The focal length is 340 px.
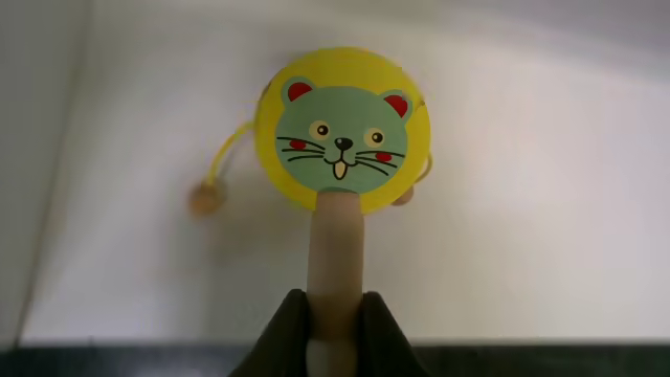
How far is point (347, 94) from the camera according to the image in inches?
3.53

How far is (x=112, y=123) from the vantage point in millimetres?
131

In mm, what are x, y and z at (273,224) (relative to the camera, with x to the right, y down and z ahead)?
(-24, 13, 139)

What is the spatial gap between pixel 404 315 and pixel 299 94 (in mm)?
104

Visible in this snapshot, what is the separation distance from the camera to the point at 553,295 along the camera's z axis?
166 mm

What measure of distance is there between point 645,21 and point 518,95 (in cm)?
11.6

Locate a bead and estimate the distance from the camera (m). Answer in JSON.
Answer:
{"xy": [204, 197], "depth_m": 0.135}

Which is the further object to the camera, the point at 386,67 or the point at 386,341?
the point at 386,67

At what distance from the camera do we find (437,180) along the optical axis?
162 millimetres

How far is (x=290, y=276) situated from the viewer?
0.137 meters

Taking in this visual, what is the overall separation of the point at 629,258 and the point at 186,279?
22.2cm

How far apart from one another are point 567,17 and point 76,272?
0.275m

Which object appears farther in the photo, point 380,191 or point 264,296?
point 264,296

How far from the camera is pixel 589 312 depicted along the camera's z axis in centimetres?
16.9

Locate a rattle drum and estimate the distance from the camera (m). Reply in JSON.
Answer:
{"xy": [342, 132], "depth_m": 0.089}

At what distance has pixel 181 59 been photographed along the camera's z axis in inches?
5.58

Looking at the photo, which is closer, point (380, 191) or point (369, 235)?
point (380, 191)

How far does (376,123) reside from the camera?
0.090m

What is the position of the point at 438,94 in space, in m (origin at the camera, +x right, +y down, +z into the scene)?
(0.052, -0.048, 0.171)
